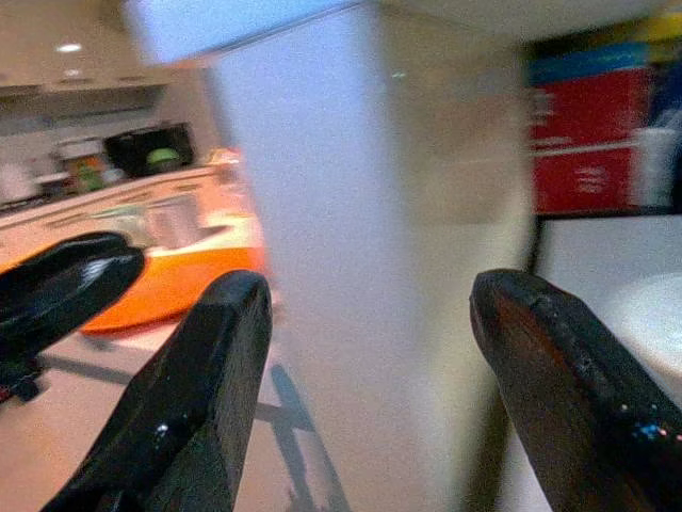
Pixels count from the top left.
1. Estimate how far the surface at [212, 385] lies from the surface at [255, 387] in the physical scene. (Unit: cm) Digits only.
2.8
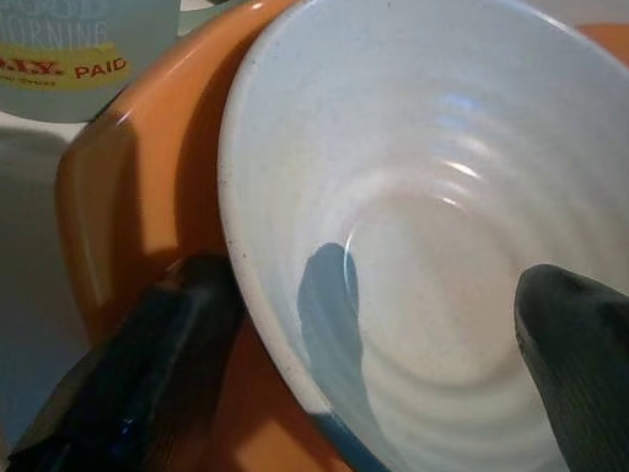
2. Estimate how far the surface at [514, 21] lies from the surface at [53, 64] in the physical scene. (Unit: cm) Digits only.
14.0
